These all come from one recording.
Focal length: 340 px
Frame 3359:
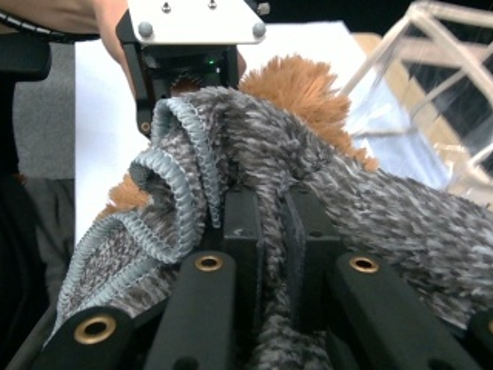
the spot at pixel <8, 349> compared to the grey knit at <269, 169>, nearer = The grey knit at <269, 169>
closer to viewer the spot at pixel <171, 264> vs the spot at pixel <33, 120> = The spot at pixel <171, 264>
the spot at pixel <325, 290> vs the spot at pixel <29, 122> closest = The spot at pixel <325, 290>
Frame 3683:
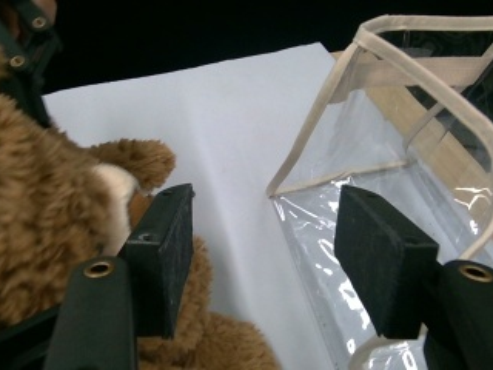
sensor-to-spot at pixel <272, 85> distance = 0.526 meters
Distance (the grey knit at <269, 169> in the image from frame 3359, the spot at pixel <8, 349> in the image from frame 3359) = 0.401 meters
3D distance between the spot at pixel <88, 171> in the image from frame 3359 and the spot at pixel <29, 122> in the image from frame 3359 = 1.076 meters
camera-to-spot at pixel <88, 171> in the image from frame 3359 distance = 0.392 meters
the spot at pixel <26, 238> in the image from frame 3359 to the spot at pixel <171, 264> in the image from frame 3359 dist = 0.417 meters
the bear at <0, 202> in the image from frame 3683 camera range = 0.103 meters
